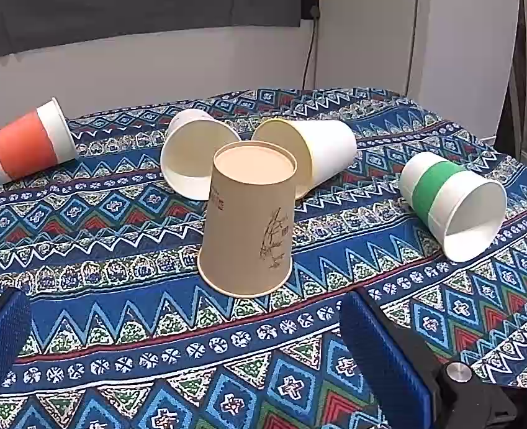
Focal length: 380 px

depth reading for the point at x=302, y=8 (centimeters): 115.9
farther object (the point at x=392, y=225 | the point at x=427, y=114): point at x=427, y=114
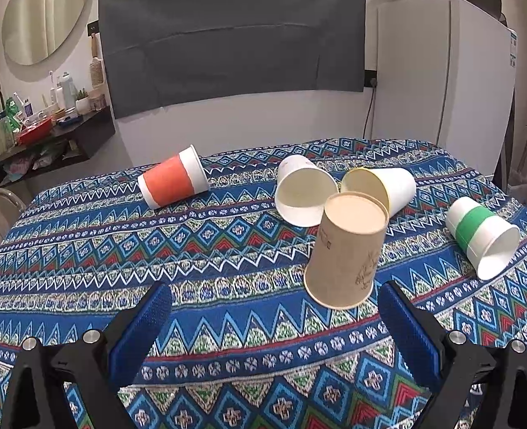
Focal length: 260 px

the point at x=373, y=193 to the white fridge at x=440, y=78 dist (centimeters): 75.9
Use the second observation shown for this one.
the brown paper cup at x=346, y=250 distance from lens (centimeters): 17.7
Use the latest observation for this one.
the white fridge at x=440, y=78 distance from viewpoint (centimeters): 64.2
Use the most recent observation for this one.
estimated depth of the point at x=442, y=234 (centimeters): 27.3
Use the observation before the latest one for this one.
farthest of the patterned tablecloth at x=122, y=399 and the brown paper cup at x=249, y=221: brown paper cup
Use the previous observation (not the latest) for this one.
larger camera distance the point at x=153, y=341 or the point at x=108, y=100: point at x=108, y=100
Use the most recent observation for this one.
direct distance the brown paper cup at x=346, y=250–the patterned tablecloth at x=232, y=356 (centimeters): 12.2
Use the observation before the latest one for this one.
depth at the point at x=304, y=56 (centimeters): 126.1
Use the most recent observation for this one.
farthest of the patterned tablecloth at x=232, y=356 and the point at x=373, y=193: point at x=373, y=193
